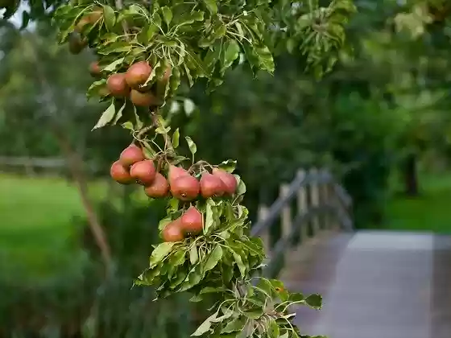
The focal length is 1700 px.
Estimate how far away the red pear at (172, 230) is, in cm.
335.5
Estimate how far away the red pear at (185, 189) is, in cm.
335.3
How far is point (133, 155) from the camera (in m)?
3.417
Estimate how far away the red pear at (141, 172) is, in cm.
338.1
